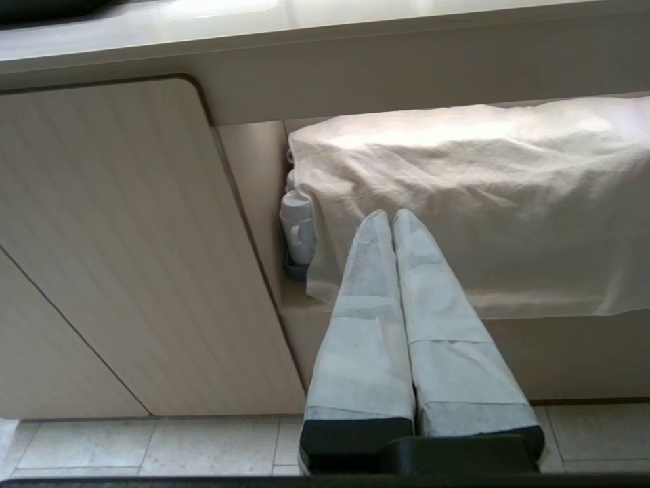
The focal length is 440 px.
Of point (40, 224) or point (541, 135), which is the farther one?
point (541, 135)

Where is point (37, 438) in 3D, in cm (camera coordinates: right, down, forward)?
(-75.4, 51.3, 119.5)

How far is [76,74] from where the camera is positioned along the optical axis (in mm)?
534

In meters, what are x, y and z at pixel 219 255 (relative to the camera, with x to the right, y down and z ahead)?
(-0.167, 0.018, 0.714)

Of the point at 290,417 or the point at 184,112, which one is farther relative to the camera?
the point at 290,417

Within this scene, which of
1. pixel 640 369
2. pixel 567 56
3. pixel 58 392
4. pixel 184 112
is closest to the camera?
pixel 567 56

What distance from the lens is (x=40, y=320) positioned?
88.1 centimetres

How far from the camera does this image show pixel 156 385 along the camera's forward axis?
3.365 ft

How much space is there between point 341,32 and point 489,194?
1.343ft

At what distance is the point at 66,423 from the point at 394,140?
3.695 ft

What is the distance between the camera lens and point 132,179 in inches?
24.56

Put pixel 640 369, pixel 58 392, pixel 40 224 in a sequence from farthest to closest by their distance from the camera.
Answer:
pixel 58 392 > pixel 640 369 > pixel 40 224

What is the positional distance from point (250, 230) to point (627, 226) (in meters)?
0.630

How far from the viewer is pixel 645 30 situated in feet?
1.461

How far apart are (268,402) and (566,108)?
2.949 feet

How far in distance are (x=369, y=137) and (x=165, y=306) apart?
48.6 cm

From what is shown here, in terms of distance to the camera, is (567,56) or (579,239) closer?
(567,56)

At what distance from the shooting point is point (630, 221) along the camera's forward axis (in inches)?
28.02

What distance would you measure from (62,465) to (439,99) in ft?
4.068

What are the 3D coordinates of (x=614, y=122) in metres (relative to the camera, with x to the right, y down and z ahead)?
(0.523, -0.220, 0.761)

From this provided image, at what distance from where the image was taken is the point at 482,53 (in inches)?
18.82

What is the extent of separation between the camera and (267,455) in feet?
3.459

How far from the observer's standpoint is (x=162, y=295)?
2.602 feet
